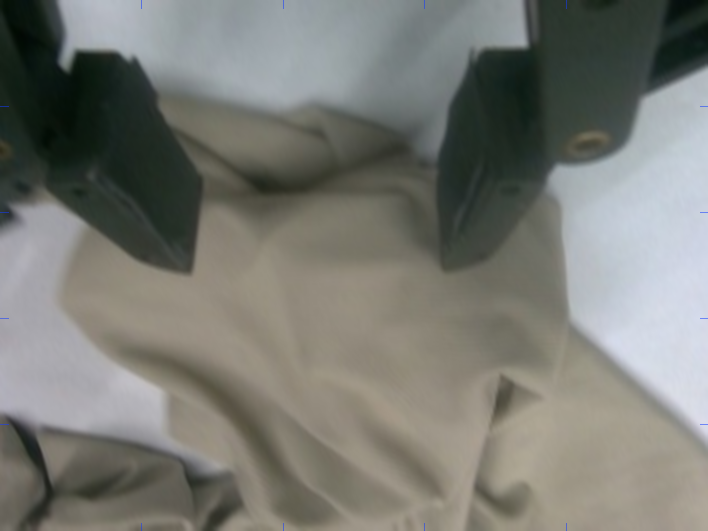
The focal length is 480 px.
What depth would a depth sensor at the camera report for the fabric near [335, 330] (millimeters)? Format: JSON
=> {"estimate_mm": 112}
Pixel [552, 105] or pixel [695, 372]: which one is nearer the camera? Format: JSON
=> {"estimate": "pixel [552, 105]"}
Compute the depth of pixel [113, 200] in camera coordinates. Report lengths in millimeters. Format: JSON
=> {"estimate_mm": 74}
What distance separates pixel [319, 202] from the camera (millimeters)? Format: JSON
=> {"estimate_mm": 105}
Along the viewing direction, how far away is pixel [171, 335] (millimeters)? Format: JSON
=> {"estimate_mm": 162}
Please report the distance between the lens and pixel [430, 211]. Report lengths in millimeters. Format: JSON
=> {"estimate_mm": 106}
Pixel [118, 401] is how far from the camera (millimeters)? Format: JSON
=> {"estimate_mm": 211}
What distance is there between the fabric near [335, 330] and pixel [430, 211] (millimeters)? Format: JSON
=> {"estimate_mm": 35}
